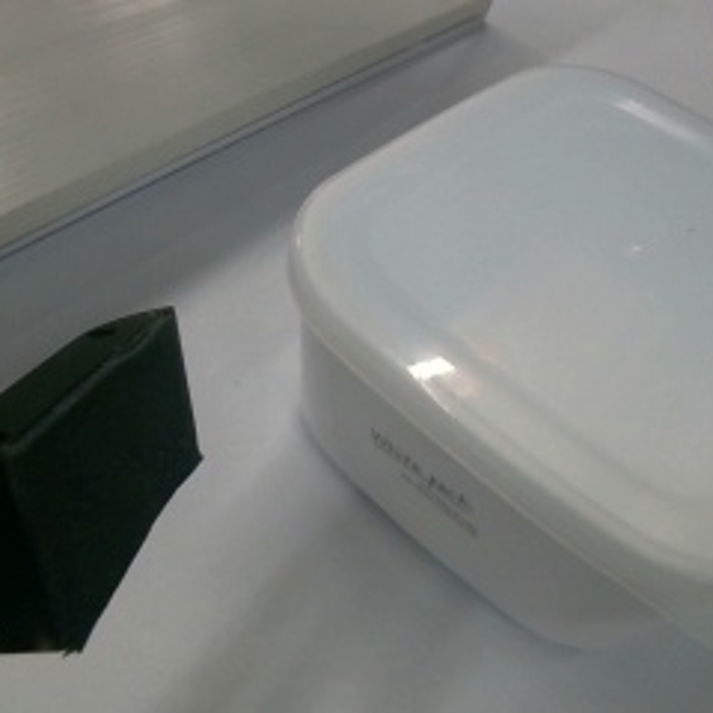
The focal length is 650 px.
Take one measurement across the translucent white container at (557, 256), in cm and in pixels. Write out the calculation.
Actual span ≈ 13.0 cm
Edges: (463, 574), (691, 117)
Apparent span = sqrt((691 - 463)^2 + (574 - 117)^2) = 511 px
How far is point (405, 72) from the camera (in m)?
0.280
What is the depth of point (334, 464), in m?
0.166
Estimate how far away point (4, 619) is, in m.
0.064
